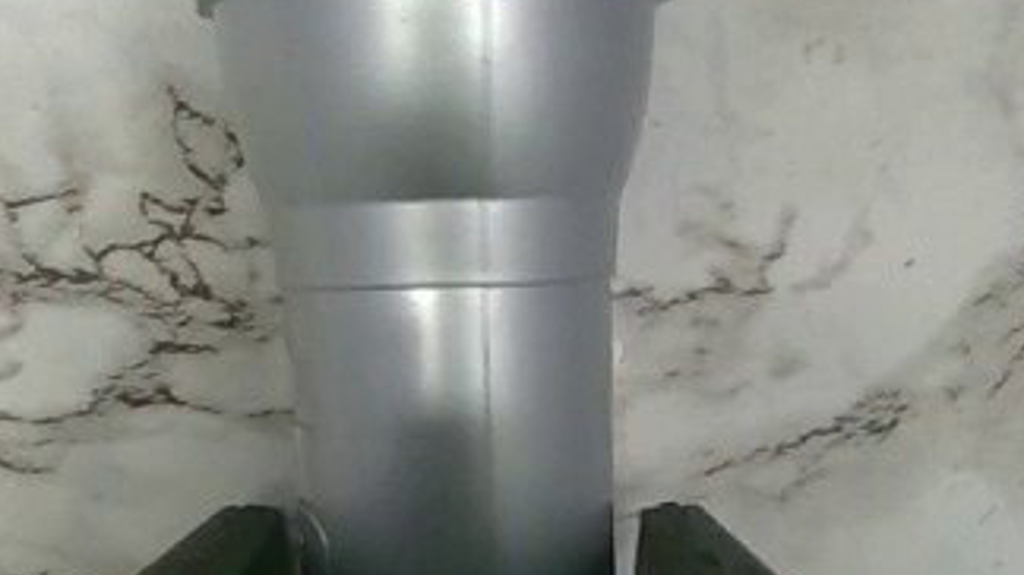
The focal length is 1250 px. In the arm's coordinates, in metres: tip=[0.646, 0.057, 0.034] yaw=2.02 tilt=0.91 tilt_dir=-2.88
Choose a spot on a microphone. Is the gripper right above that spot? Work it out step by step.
Microphone: at (444, 333)
Spot straight below the gripper: (460, 533)
Error right in the picture ≈ -0.007 m
Error up in the picture ≈ 0.023 m
Picture right, in the arm's axes = (cos(yaw), sin(yaw)) = (cos(2.02), sin(2.02)) = (-0.434, 0.901)
Picture up, in the arm's axes = (-sin(yaw), cos(yaw)) = (-0.901, -0.434)
Move = error right · picture right + error up · picture up = -0.007 · (-0.434, 0.901) + 0.023 · (-0.901, -0.434) = (-0.018, -0.016) m
Target = tip + move = (0.646, 0.057) + (-0.018, -0.016) = (0.628, 0.041) m
Distance to move = √((-0.018)² + (-0.016)²) = 0.024 m
Lined up (within 0.02 m)? 0.024 ≥ 0.02, so no
